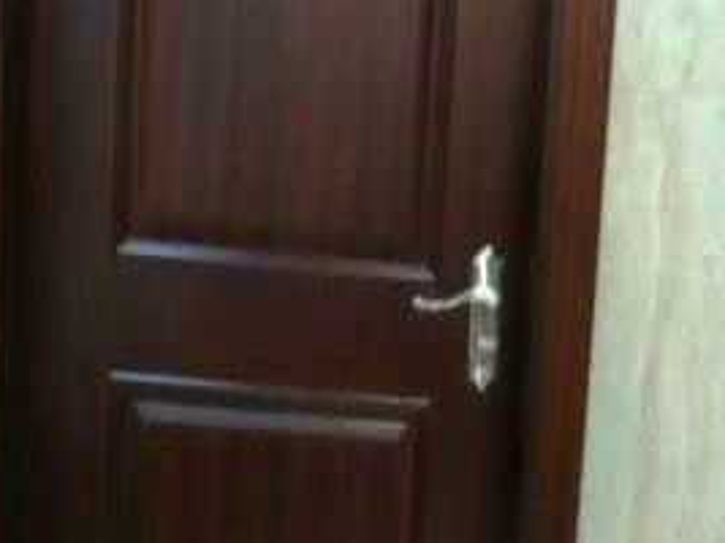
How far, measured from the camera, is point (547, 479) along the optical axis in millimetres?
1078

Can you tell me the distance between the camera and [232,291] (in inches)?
46.50

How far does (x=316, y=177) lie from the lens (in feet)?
3.881

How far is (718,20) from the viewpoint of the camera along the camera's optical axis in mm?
1096

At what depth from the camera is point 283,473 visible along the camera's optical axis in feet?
3.894

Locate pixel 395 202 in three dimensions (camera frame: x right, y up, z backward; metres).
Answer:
(0.044, 0.069, -1.185)

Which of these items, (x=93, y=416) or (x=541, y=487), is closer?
(x=541, y=487)

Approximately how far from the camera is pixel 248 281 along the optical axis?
3.877 ft

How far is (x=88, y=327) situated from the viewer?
1.177 m

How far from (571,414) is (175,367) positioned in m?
0.524

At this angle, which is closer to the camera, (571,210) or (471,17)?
(571,210)

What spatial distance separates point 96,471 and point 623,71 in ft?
2.600

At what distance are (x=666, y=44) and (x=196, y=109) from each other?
1.983 ft

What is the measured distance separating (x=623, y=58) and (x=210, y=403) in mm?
630

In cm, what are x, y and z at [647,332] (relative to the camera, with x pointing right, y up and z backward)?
(36.0, -5.9, -110.1)

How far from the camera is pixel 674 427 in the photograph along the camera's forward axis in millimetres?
1103

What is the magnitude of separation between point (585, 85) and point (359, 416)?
434 mm

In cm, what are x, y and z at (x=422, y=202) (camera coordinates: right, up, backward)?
(8.0, 6.9, -118.6)

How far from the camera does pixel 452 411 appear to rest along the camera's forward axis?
1.190m

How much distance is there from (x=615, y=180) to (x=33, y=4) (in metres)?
0.767
